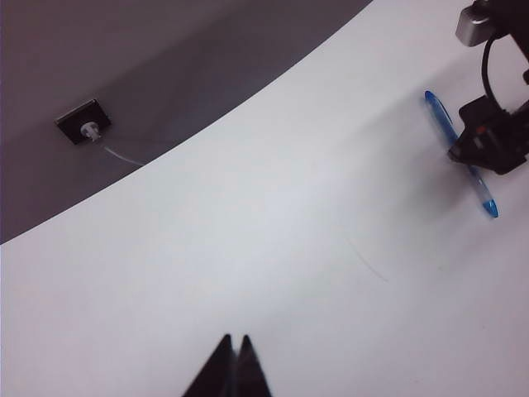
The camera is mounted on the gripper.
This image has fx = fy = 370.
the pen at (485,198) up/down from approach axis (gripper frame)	10.5 centimetres down
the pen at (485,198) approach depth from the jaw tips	27.2 centimetres
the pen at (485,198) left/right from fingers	22.3 centimetres to the right
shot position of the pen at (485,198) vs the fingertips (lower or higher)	higher
